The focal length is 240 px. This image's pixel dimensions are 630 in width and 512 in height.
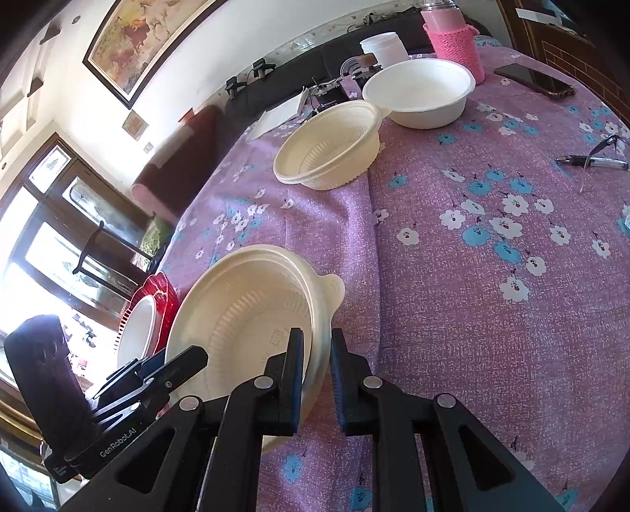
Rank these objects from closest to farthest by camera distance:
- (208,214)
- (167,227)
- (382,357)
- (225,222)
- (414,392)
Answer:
(414,392) < (382,357) < (225,222) < (208,214) < (167,227)

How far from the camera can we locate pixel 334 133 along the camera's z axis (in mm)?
292

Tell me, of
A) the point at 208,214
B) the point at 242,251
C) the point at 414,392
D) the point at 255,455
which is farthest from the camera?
the point at 208,214

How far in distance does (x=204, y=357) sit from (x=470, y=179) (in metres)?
0.269

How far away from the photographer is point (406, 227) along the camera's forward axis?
188mm

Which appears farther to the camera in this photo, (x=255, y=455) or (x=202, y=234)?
(x=202, y=234)

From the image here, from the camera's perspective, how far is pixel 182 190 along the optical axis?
4.306 feet

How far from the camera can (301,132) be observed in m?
0.294

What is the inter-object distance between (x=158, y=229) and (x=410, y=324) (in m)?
1.671

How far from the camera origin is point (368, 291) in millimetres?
162

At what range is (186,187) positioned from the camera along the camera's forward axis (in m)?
1.332

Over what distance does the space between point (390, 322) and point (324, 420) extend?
0.080 meters

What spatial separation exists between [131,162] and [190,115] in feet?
4.815

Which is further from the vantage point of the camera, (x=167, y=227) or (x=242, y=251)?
(x=167, y=227)

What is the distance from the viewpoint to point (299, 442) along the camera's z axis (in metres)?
0.136

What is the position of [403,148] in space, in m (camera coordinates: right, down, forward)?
(0.106, -0.141, 0.236)

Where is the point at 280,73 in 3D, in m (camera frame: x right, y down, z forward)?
(-0.201, -1.289, 1.164)

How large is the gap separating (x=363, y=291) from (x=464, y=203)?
11.4 cm

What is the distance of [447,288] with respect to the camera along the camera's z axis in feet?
0.474

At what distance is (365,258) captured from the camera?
6.93 inches

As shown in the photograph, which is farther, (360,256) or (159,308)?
(159,308)

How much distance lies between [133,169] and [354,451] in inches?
132.95

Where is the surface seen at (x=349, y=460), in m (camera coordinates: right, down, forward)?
(0.023, 0.115, 0.112)
